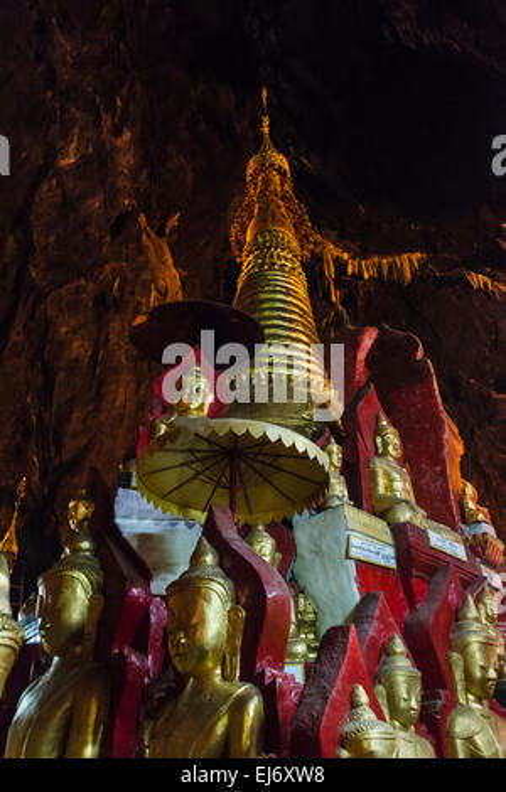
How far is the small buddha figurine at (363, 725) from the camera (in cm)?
288.3
